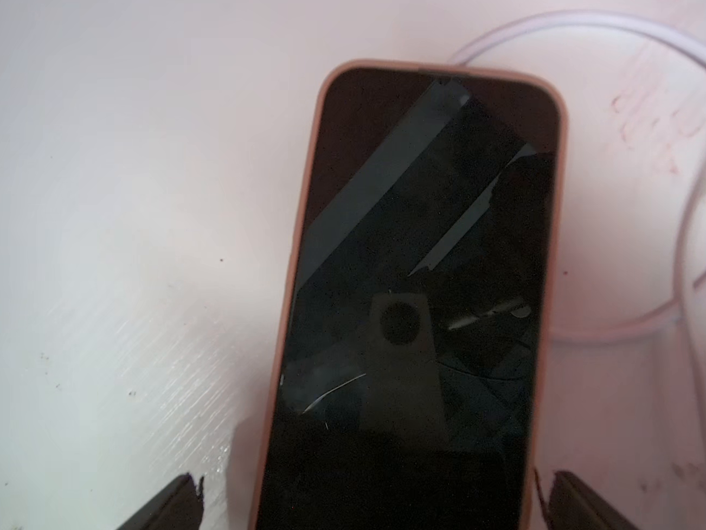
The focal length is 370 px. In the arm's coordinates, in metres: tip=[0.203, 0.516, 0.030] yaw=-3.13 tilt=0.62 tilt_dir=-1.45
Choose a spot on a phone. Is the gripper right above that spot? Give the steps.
Phone: at (387, 525)
Spot straight below the gripper: (370, 491)
Error right in the image ≈ 0.005 m
Error up in the image ≈ -0.008 m
Image right, in the arm's axes = (cos(yaw), sin(yaw)) = (cos(-3.13), sin(-3.13)) = (-1.000, -0.012)
Image up, in the arm's axes = (-sin(yaw), cos(yaw)) = (0.012, -1.000)
Move = error right × image right + error up × image up = 0.005 × (-1.000, -0.012) + (-0.008) × (0.012, -1.000) = (-0.005, 0.008) m
Goal = tip + move = (0.203, 0.516) + (-0.005, 0.008) = (0.198, 0.524) m
Length of the move = √((-0.005)² + 0.008²) = 0.009 m
Lined up (within 0.02 m)? 0.009 < 0.02, so yes
